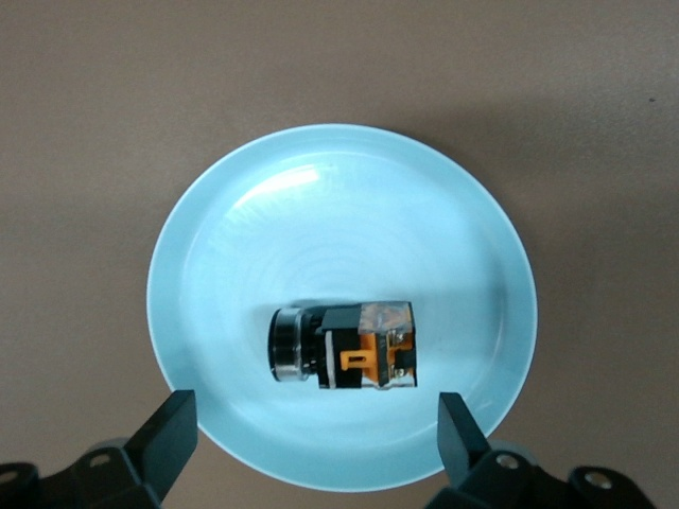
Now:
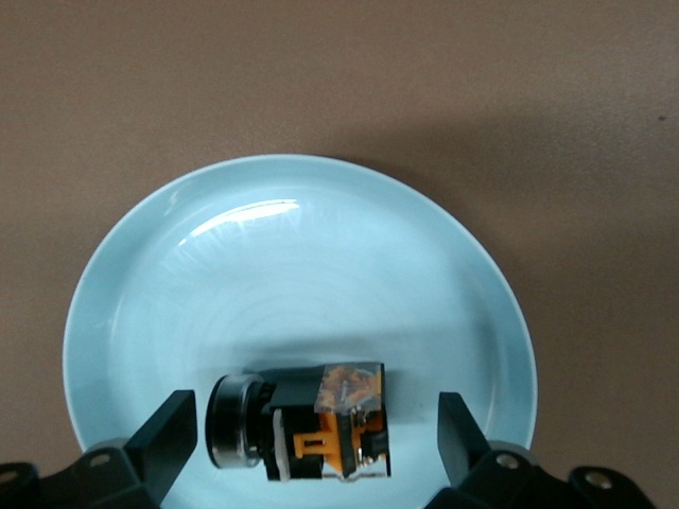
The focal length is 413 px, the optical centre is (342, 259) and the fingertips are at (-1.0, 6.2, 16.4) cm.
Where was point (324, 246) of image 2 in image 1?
[364, 203]
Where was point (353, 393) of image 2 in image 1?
[388, 322]
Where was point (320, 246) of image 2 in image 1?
[361, 203]
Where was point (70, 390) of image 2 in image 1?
[152, 321]
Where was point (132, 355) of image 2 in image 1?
[198, 293]
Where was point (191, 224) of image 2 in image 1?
[252, 182]
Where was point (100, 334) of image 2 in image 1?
[173, 274]
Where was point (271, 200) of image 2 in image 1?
[320, 164]
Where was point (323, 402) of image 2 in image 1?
[364, 326]
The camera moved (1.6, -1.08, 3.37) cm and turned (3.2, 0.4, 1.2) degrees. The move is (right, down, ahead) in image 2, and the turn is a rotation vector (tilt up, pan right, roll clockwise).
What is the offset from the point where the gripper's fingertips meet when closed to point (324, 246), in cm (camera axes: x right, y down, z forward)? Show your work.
Same point in image 1: (364, 203)
Lens distortion: small
Corrected for the turn = (364, 203) rotated by (-3.2, -0.4, -1.2) degrees = (360, 226)
Disparity in x = 360 - 324 = 36 px
Pixels from centre = 360 - 342 = 18 px
Depth = (focal length · move right - pixels from centre · move ahead) / disparity = (413 · 1.6 - 18 · 3.37) / 36 = (660.8 - 60.66) / 36 = 600.14 / 36 = 16.7 cm
Right of the camera = (x - centre x) · depth / focal length = (324 - 342) · 16.7 / 413 = -0.7 cm
Down from the camera = (y - centre y) · depth / focal length = (246 - 259) · 16.7 / 413 = -0.5 cm
From the fingertips = (right, down, depth) - fingertips = (-0.7, -0.5, 16.7) - (-1.0, 6.2, 16.4) = (0.3, -6.7, 0.3) cm
Would closing now pinch that exact spot? no
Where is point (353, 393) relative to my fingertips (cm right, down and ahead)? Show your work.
Same point in image 1: (388, 322)
Lens distortion: small
Corrected for the turn = (388, 322) rotated by (-3.2, -0.4, -1.2) degrees = (387, 345)
Disparity in y = 345 - 393 = -48 px
Pixels from centre = 345 - 259 = 86 px
Depth = (focal length · move down - pixels from centre · move ahead) / disparity = (413 · (-1.08) - 86 · 3.37) / (-48) = (-446.04 - 289.82) / (-48) = -735.86 / (-48) = 15.3 cm
Right of the camera = (x - centre x) · depth / focal length = (353 - 342) · 15.3 / 413 = 0.4 cm
Down from the camera = (y - centre y) · depth / focal length = (393 - 259) · 15.3 / 413 = 5.0 cm
From the fingertips = (right, down, depth) - fingertips = (0.4, 5.0, 15.3) - (-1.0, 6.2, 16.4) = (1.4, -1.2, -1.1) cm
Would closing now pinch that exact spot? maybe
